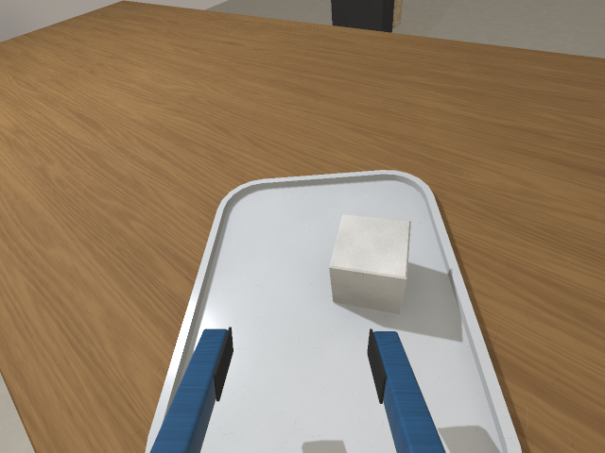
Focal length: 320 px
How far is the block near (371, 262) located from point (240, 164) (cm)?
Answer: about 24 cm
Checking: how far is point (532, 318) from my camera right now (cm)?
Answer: about 22 cm
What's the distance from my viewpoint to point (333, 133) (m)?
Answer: about 0.41 m
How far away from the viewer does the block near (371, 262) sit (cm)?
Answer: about 21 cm
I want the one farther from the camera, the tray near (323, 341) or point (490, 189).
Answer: point (490, 189)
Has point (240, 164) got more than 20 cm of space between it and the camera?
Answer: yes
